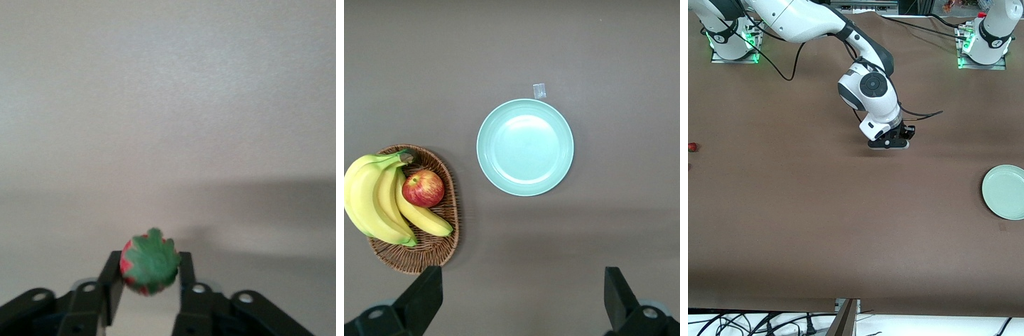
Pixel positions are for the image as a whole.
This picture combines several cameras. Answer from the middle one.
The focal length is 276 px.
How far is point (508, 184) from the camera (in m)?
0.575
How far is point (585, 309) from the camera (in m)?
0.607
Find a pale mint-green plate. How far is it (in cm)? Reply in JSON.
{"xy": [526, 147], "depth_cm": 57.4}
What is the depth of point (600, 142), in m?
0.571
